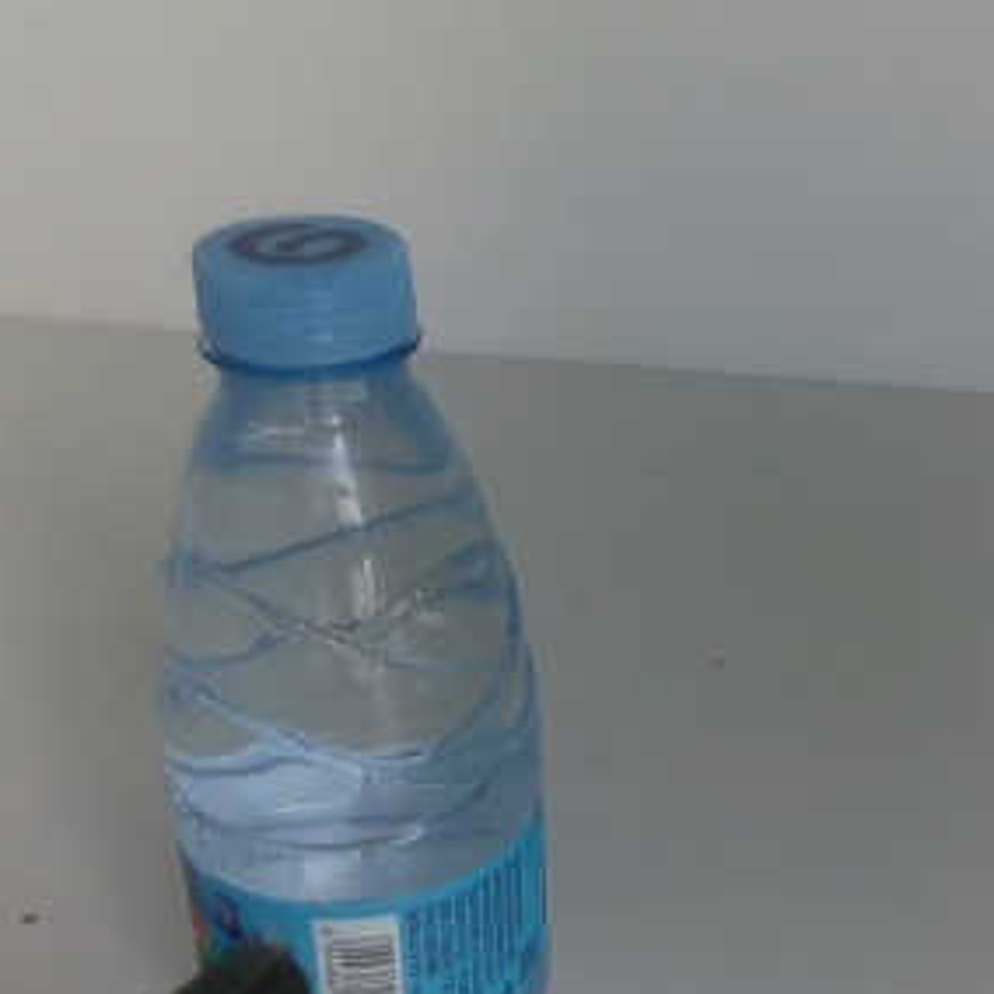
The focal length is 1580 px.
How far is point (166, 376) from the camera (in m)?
0.627
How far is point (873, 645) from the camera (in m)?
0.473
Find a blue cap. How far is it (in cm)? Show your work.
Location: (299, 278)
Opposite edges: (197, 292), (411, 292)
Size in pixels = 411 - 197 = 214 px
Real size ~ 2.9 cm
Distance = focal length * real size / size in pixels = 1580 * 2.9 / 214 = 21.4 cm
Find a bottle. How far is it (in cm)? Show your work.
Location: (348, 680)
Opposite edges: (159, 698), (526, 648)
Size in pixels = sqrt((526 - 159)**2 + (698 - 648)**2) = 370 px
Real size ~ 6.1 cm
Distance = focal length * real size / size in pixels = 1580 * 6.1 / 370 = 26.0 cm
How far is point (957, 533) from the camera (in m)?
0.542
